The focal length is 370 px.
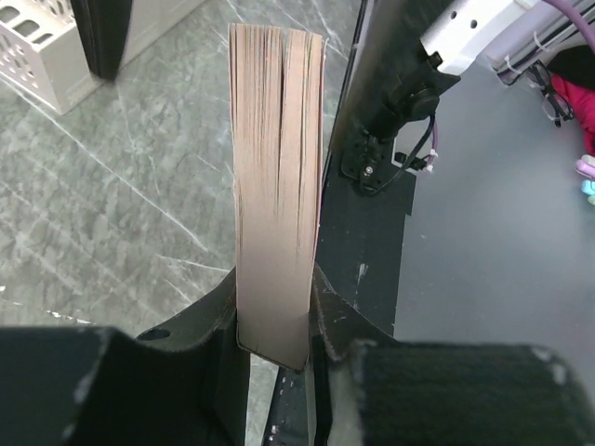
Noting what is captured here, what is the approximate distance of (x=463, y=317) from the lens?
1.503 ft

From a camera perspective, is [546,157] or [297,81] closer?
[297,81]

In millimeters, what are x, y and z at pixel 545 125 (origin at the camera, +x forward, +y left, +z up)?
(672, -465, 186)

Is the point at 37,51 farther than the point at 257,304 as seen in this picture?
Yes

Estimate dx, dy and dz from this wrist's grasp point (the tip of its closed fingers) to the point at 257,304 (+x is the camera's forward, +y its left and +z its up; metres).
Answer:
(-0.050, 0.005, -0.004)

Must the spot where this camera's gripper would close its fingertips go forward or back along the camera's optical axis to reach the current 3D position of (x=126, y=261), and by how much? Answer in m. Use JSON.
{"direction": "forward", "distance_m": 0.196}

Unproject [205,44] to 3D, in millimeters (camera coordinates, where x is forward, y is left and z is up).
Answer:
(463, 116, 233)

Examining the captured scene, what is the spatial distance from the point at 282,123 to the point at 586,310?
642mm

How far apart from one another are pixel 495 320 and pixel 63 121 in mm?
560

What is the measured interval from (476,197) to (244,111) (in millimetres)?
522

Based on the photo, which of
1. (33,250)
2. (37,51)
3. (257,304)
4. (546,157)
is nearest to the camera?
(257,304)

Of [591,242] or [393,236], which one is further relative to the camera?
[591,242]

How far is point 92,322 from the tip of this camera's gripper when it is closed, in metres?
0.252

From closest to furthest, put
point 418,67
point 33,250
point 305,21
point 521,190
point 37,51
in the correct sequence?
point 37,51, point 33,250, point 418,67, point 305,21, point 521,190

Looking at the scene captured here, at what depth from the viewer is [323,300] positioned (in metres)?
0.099

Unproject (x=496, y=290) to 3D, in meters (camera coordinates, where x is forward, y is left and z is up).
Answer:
(0.493, -0.274, -0.089)

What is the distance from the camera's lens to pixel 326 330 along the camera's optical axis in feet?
0.260

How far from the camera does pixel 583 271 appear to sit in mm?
572

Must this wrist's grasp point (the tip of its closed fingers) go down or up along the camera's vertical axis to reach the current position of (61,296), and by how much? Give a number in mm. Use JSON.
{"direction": "down", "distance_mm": 45}

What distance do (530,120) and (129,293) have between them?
2.349ft

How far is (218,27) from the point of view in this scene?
0.480 metres

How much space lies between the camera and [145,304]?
0.338 metres

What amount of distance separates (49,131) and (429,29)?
1.269 ft

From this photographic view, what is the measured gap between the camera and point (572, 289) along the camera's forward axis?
0.548 metres

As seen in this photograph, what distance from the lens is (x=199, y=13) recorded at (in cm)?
47.7

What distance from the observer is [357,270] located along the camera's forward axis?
16.71 inches

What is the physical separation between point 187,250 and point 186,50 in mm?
257
